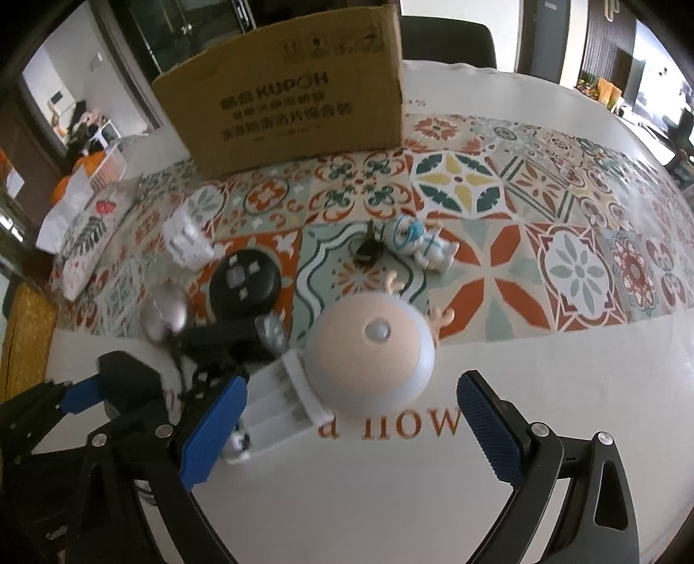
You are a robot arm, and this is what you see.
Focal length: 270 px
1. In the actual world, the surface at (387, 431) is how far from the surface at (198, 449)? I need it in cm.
10.8 cm
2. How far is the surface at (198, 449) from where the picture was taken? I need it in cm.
6.5 cm
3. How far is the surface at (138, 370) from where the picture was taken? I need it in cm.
11.4 cm
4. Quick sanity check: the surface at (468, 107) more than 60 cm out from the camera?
no
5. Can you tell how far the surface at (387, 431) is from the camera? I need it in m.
0.142 m
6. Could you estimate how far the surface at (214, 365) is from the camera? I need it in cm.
14.5 cm
